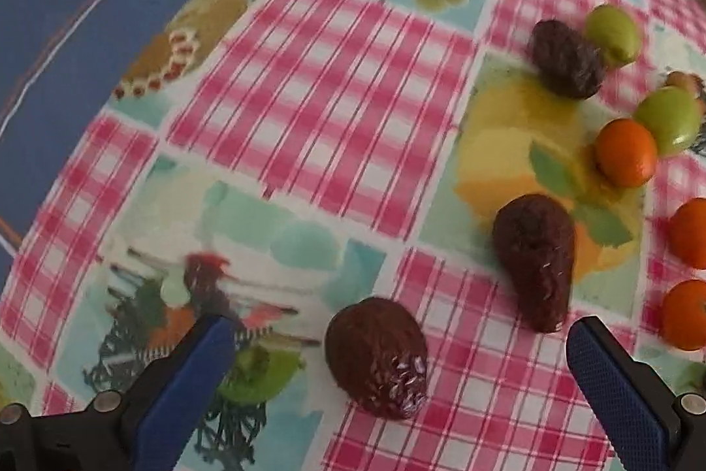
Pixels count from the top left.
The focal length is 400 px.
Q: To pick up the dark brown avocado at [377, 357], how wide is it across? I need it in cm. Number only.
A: 3.4
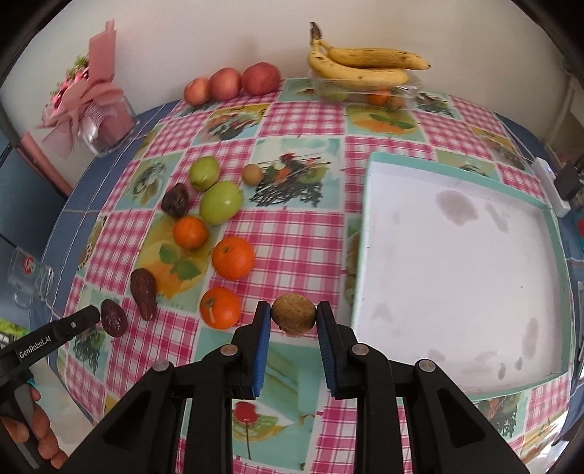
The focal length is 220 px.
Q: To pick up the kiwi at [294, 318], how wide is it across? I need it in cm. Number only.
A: 2.5
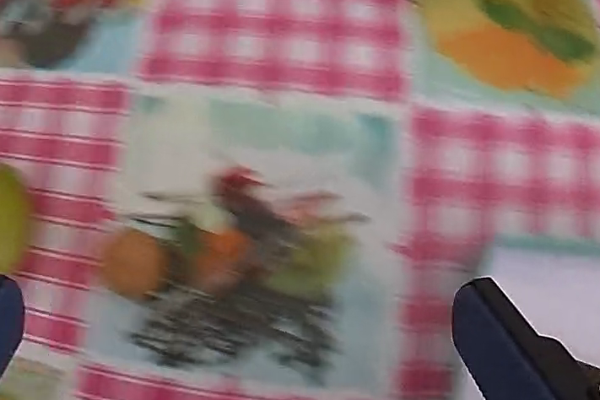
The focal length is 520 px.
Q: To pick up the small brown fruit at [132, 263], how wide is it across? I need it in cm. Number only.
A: 2.7
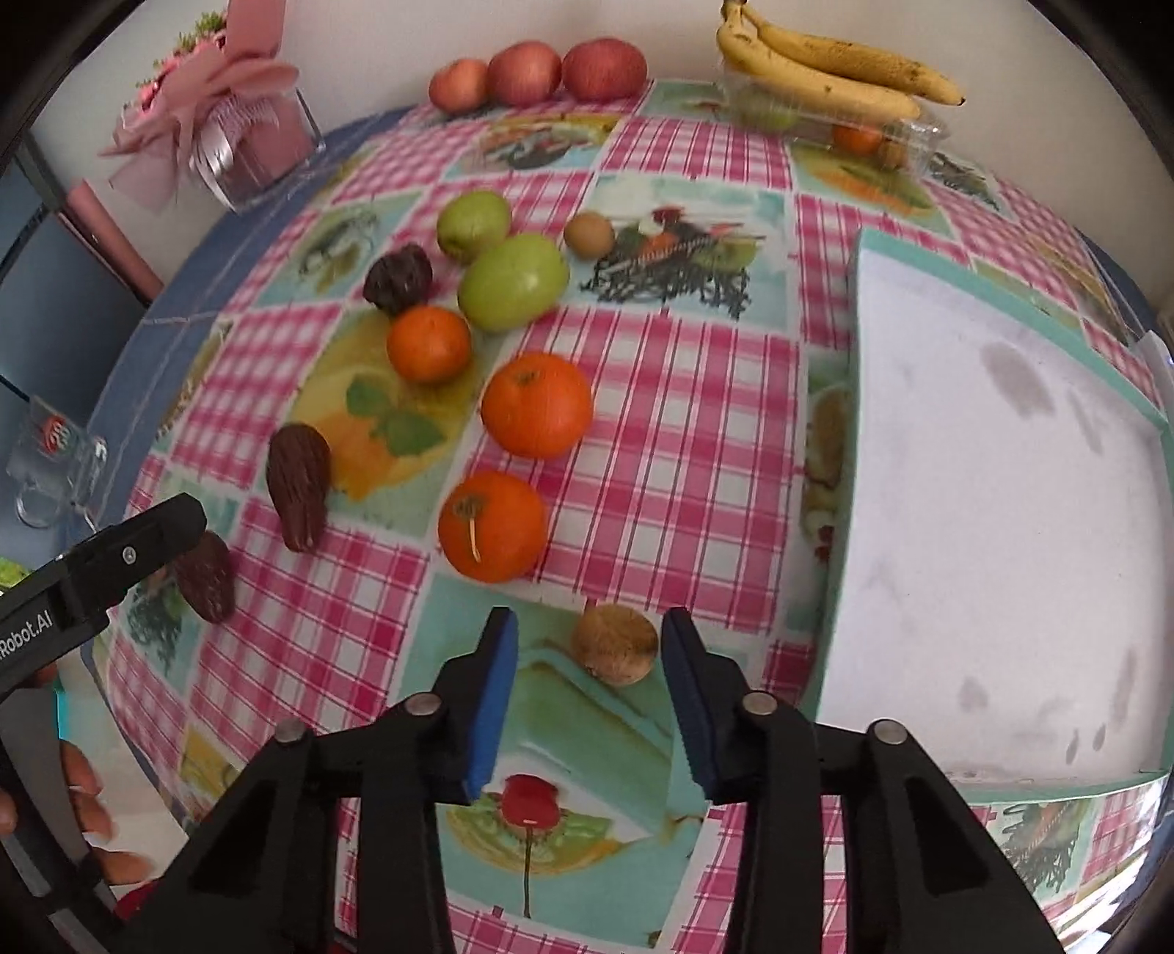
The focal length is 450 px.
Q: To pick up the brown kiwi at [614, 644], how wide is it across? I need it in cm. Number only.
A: 2.6
